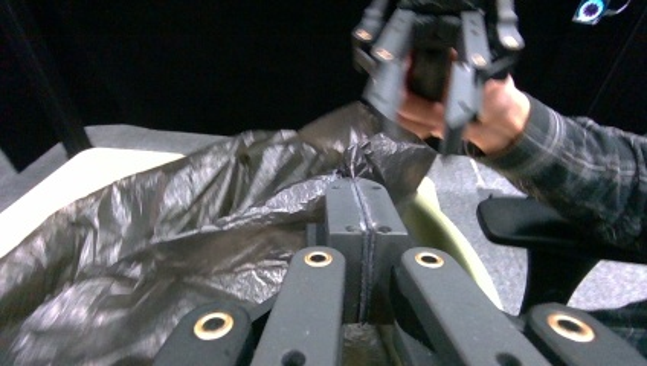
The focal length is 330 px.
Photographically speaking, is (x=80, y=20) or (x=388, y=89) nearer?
(x=388, y=89)

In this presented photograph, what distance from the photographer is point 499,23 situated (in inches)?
6.78

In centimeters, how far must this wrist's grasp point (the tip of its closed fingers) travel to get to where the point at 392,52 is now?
9.7

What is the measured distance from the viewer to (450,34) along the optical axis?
0.597 ft

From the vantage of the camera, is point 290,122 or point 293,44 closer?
point 293,44

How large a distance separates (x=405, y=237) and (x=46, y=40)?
1.79m

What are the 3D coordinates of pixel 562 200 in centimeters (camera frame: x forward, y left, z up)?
(34.7, -25.2, -1.8)

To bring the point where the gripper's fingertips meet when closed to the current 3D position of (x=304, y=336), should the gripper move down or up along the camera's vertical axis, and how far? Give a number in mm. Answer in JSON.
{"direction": "down", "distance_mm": 29}

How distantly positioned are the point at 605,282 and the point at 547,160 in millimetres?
1207

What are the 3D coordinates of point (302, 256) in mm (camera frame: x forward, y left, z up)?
(72, 5, -16)

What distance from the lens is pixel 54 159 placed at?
4.963ft

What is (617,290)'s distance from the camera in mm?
1128

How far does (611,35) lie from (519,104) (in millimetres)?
1107

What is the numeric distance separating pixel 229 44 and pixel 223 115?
0.32 meters

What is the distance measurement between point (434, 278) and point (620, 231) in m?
0.45

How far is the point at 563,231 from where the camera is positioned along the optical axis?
432 millimetres

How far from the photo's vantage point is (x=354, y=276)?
0.08 metres

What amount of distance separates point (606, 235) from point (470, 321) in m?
0.46

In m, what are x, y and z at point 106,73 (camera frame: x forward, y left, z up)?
(1.406, 0.931, 0.468)

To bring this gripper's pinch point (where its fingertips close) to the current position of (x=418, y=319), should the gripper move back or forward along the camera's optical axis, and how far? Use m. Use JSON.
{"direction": "back", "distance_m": 0.045}

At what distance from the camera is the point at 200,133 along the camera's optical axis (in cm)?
155.1

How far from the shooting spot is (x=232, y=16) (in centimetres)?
119.6

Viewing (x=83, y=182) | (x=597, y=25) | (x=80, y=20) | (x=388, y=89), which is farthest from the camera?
(x=80, y=20)

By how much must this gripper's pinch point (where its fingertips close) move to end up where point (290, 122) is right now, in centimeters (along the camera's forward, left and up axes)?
(133.7, 14.8, 25.9)

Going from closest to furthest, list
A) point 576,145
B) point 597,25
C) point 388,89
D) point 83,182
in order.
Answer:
point 388,89 < point 576,145 < point 83,182 < point 597,25

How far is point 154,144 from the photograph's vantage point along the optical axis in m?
1.53

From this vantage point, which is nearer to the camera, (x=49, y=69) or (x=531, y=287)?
(x=531, y=287)
